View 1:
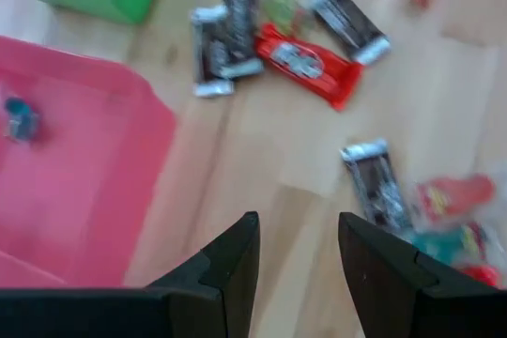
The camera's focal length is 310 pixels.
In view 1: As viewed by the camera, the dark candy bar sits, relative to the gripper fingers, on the right.
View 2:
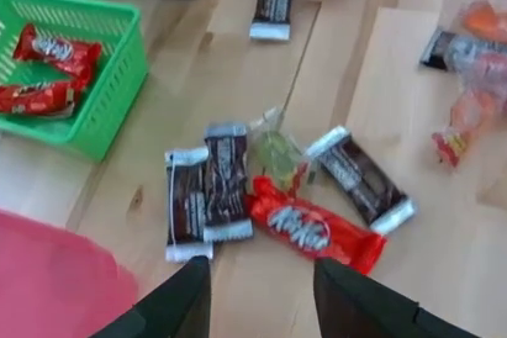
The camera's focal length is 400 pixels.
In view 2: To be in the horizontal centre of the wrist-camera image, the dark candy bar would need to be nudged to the left.
